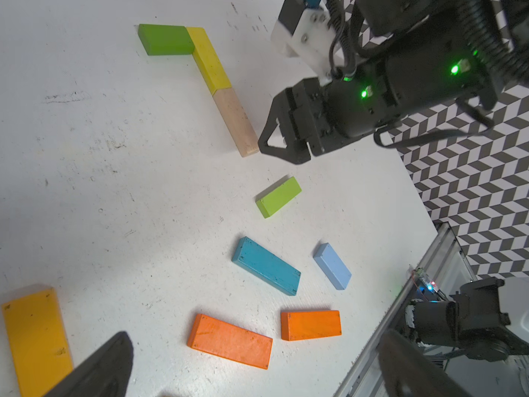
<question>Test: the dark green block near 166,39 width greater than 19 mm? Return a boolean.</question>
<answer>true</answer>
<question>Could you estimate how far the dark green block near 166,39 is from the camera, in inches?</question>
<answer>about 12.3 in</answer>
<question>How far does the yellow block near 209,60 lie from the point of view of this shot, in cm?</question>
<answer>about 34.4 cm</answer>
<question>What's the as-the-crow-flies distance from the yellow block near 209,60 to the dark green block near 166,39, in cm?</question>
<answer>about 5.9 cm</answer>
